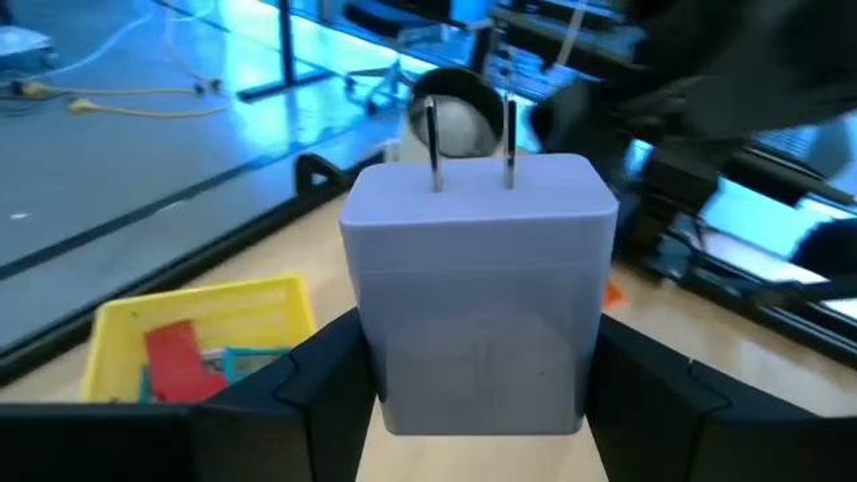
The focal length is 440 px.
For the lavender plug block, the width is four centimetres.
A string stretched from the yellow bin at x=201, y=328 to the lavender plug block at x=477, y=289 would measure thirty-seven centimetres.
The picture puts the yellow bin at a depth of thirty-seven centimetres.
